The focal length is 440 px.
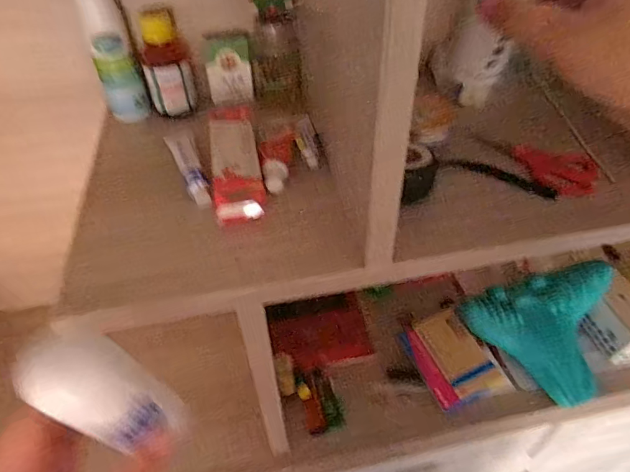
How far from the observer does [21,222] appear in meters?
0.721

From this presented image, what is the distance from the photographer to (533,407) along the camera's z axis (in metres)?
0.565

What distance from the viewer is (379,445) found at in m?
0.561

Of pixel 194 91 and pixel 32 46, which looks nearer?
pixel 194 91

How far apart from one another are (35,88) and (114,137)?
33.6 centimetres

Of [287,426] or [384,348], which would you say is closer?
[287,426]

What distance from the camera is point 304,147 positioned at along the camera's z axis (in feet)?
1.388

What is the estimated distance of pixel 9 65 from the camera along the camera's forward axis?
0.642 metres

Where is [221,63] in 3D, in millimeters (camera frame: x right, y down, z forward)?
(-99, -183, 469)

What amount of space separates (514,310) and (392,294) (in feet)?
0.531

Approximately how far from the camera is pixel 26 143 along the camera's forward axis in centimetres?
70.3

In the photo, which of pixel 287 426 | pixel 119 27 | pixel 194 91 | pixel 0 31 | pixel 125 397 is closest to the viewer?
pixel 125 397

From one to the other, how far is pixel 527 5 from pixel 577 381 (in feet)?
1.627

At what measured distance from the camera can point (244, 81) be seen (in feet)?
1.602

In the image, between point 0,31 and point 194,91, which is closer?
point 194,91

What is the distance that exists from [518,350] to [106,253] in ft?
1.687

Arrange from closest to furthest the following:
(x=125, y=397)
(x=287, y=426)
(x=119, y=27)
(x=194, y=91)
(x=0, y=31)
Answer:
(x=125, y=397) < (x=119, y=27) < (x=194, y=91) < (x=287, y=426) < (x=0, y=31)

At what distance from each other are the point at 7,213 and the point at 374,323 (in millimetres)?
601

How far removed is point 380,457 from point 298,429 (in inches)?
4.31

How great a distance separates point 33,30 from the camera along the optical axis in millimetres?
641

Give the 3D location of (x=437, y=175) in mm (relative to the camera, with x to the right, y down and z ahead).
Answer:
(120, -59, 431)

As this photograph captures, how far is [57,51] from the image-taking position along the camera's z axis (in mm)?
673

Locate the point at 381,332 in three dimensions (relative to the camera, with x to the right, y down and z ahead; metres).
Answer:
(0.094, 0.136, 0.624)
